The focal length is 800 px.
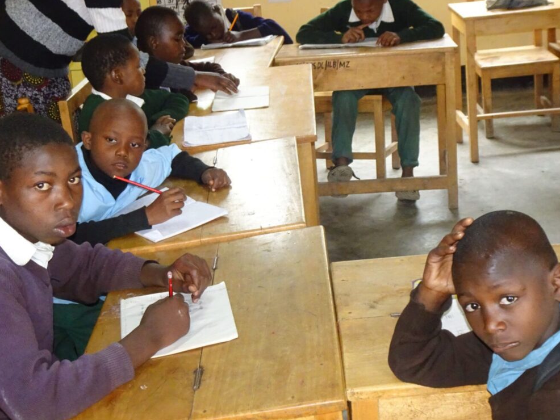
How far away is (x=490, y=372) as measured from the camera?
130cm

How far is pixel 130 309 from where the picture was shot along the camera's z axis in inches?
60.6

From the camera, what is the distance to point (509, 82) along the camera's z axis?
231 inches

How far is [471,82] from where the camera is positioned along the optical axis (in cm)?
441

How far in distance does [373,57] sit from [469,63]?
908mm

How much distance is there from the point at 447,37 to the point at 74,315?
266 centimetres

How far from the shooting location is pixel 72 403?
4.05 feet

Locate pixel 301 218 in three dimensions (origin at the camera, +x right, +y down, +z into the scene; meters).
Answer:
(0.05, 0.02, 1.88)

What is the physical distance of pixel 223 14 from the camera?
4.52 meters

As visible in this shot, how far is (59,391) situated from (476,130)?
3.58 meters

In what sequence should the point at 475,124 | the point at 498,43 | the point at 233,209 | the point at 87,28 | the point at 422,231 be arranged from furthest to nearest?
the point at 498,43 → the point at 475,124 → the point at 422,231 → the point at 87,28 → the point at 233,209

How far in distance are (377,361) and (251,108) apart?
5.65ft

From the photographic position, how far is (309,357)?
1303 millimetres

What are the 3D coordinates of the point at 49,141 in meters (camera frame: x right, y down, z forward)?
(-0.40, -0.12, 1.38)

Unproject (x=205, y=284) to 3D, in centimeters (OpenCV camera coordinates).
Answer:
(-14, 14, 156)

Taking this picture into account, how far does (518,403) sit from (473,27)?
11.2 feet

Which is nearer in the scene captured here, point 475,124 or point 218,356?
point 218,356

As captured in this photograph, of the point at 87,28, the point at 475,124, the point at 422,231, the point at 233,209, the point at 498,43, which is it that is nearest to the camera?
the point at 233,209

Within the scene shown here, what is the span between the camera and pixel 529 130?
4955 mm

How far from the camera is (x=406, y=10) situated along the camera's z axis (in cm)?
415

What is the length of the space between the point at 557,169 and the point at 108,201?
287cm

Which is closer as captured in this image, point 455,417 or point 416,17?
point 455,417

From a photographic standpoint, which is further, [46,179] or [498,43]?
[498,43]
